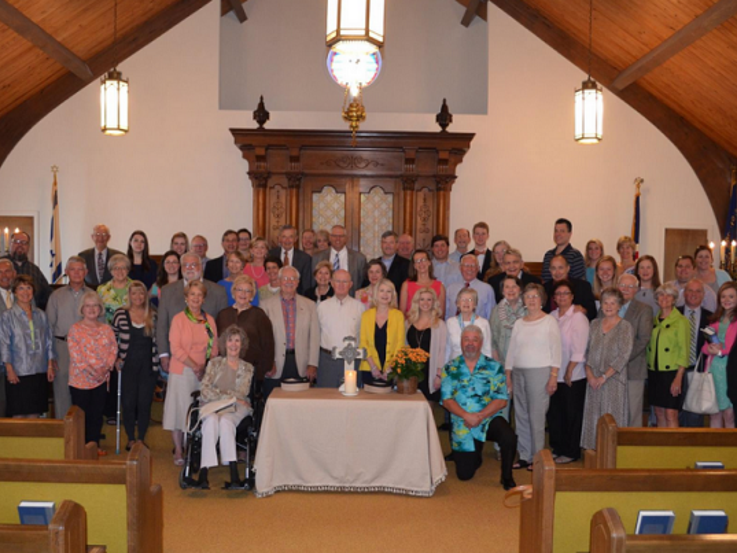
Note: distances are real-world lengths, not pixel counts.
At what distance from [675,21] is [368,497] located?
620 cm

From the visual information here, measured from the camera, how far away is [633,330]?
5.57 m

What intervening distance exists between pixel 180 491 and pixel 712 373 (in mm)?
4235

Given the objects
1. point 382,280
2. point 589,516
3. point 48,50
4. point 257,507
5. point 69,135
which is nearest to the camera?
point 589,516

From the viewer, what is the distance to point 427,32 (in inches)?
422

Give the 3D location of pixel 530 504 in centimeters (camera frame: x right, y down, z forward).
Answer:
(78, 110, 333)

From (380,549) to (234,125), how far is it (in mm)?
7470

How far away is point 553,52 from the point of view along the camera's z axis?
10223 mm

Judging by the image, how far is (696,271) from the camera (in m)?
6.58

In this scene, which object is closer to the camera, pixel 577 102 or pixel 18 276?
pixel 18 276

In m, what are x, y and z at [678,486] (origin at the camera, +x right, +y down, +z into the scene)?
(1.23, 0.83, 2.74)

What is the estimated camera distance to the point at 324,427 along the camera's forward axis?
4.96 meters

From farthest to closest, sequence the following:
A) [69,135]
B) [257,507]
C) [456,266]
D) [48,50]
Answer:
[69,135]
[48,50]
[456,266]
[257,507]

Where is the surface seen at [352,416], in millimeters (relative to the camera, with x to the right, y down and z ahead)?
(-120, 1013, 4967)

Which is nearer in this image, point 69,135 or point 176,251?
point 176,251

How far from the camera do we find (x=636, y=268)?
6.35m

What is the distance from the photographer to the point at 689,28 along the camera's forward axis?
7.53 meters

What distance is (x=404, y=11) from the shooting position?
1065cm

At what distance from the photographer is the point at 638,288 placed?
6183 mm

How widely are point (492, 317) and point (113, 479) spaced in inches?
155

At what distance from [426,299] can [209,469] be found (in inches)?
89.0

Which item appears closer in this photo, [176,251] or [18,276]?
[18,276]

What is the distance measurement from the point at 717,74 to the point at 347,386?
20.3 feet
